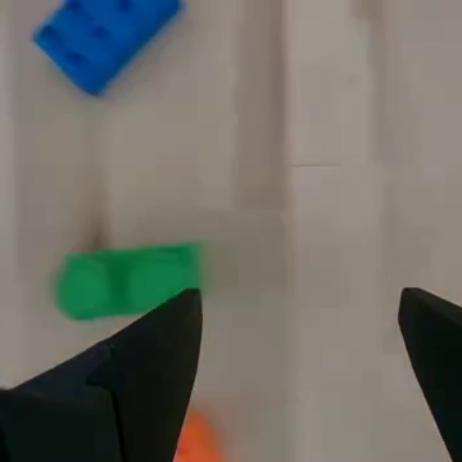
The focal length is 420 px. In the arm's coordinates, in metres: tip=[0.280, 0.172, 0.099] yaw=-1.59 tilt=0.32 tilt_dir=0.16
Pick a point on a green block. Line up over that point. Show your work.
Green block: at (125, 281)
Going straight down, the gripper lands at: (294, 260)
Gap right in the image ~ -0.081 m
Gap up in the image ~ -0.009 m
Image right, in the arm's axes = (cos(yaw), sin(yaw)) = (cos(-1.59), sin(-1.59)) = (-0.019, -1.000)
Image up, in the arm's axes = (-sin(yaw), cos(yaw)) = (1.000, -0.019)
Move = gap right * image right + gap up * image up = -0.081 * (-0.019, -1.000) + (-0.009) * (1.000, -0.019) = (-0.007, 0.081) m
Goal = tip + move = (0.280, 0.172) + (-0.007, 0.081) = (0.273, 0.253) m
Length of the move = sqrt((-0.007)**2 + 0.081**2) = 0.081 m
Lined up to begin with (within 0.02 m)? 0.081 >= 0.02, so no
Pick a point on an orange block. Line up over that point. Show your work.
Orange block: at (193, 440)
Going straight down, the gripper lands at: (294, 260)
Gap right in the image ~ -0.051 m
Gap up in the image ~ -0.092 m
Image right, in the arm's axes = (cos(yaw), sin(yaw)) = (cos(-1.59), sin(-1.59)) = (-0.019, -1.000)
Image up, in the arm's axes = (-sin(yaw), cos(yaw)) = (1.000, -0.019)
Move = gap right * image right + gap up * image up = -0.051 * (-0.019, -1.000) + (-0.092) * (1.000, -0.019) = (-0.091, 0.053) m
Goal = tip + move = (0.280, 0.172) + (-0.091, 0.053) = (0.189, 0.225) m
Length of the move = sqrt((-0.091)**2 + 0.053**2) = 0.105 m
Lined up to begin with (within 0.02 m)? 0.105 >= 0.02, so no
